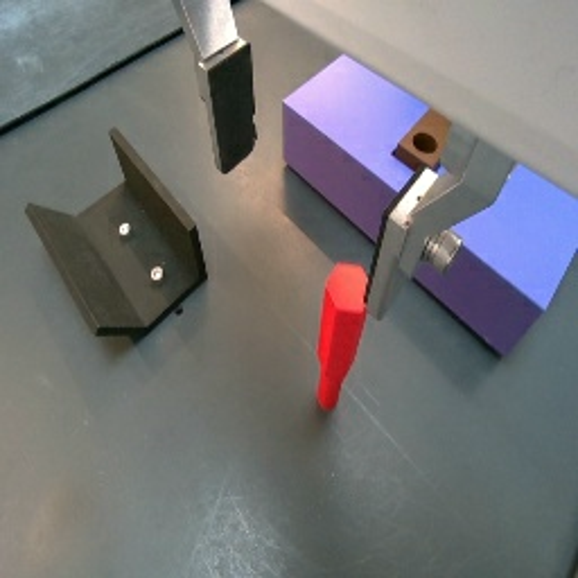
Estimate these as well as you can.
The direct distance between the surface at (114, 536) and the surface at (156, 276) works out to 13.7 cm.
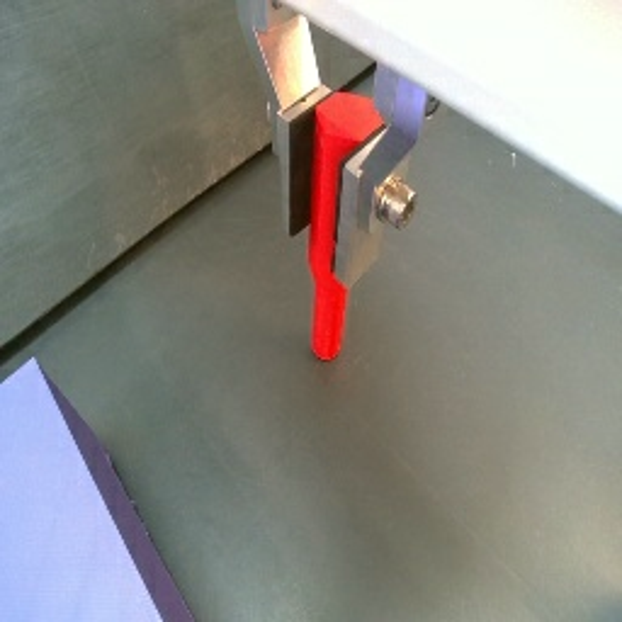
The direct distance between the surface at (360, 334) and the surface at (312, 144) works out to 8.7 cm.
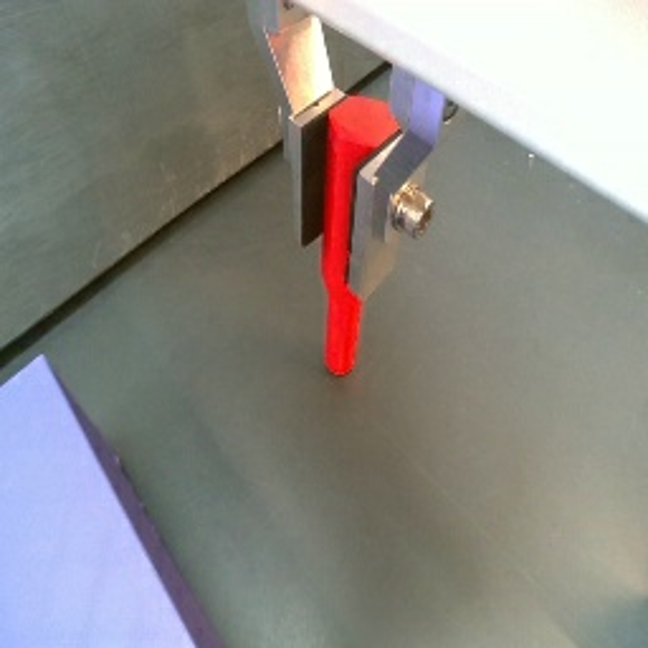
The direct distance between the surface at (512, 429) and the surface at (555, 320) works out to 6.0 cm.
